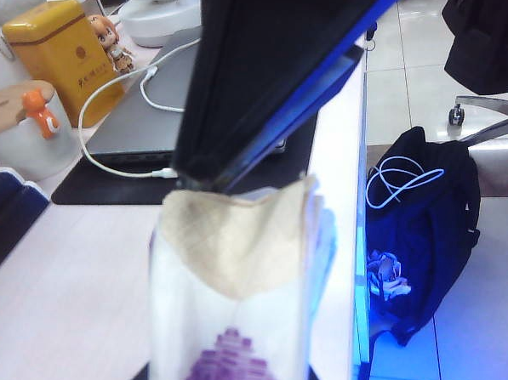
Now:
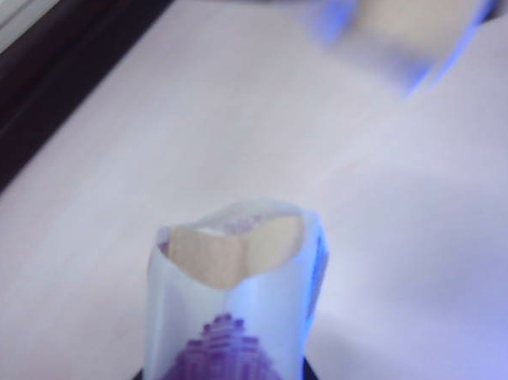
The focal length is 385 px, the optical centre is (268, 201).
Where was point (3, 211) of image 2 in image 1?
out of view
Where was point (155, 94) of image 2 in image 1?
[3, 328]
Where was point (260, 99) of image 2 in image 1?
[101, 316]
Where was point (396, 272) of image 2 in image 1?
out of view
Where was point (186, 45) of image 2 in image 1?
[36, 270]
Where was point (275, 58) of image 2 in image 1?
[115, 270]
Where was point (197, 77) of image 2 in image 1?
[44, 303]
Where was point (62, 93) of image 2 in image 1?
out of view
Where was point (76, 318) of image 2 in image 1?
out of view
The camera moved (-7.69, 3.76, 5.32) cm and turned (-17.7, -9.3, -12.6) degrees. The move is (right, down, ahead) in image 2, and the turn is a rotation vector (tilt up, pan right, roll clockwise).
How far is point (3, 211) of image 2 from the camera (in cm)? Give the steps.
Same point in image 1: out of view, so can't triangulate
Depth ≈ 25.8 cm
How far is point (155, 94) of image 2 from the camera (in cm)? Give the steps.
Same point in image 1: (3, 328)
Lens distortion: small
Without the rotation = (3, 328) rotated by (17.7, 9.3, 12.6) degrees = (86, 153)
Shift in x = 86 - 155 = -69 px
Pixels from centre = 86 - 268 = -182 px
Depth = (focal length × move right - pixels from centre × move ahead) / shift = (385 × (-7.69) - (-182) × 5.32) / (-69) = (-2960.65 - (-968.24)) / (-69) = -1992.41 / (-69) = 28.9 cm
